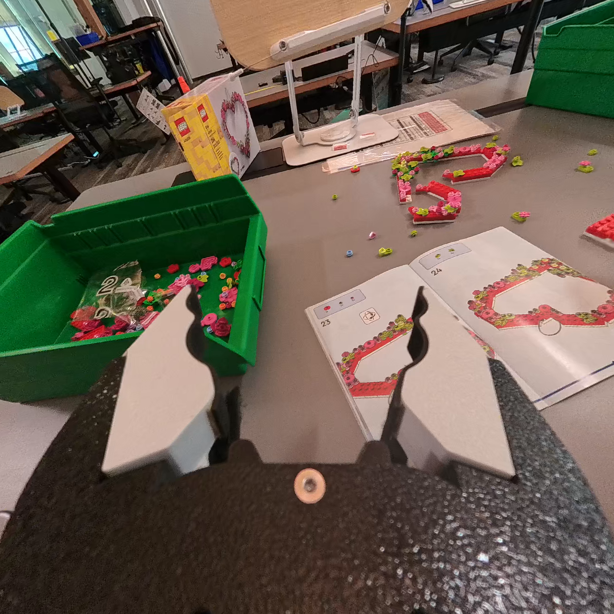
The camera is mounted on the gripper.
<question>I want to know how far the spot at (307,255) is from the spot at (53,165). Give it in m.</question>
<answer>2.629m</answer>
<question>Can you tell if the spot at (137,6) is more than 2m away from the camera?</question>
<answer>Yes</answer>
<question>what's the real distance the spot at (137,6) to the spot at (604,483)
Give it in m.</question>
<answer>8.287m</answer>
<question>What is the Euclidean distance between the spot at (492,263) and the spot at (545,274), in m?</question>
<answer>0.045m</answer>
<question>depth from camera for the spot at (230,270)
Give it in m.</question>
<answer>0.347m</answer>
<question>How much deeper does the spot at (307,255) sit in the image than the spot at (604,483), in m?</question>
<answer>0.183m</answer>
